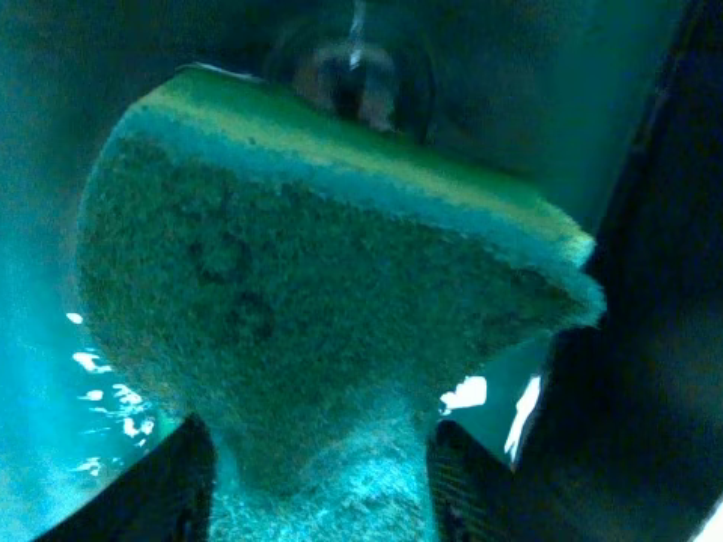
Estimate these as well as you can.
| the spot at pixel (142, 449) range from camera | 11.1 cm |
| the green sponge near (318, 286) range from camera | 6.6 cm |
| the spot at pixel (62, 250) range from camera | 8.6 cm |
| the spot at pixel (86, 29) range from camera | 7.1 cm |
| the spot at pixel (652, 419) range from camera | 8.8 cm |
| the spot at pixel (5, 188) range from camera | 7.9 cm |
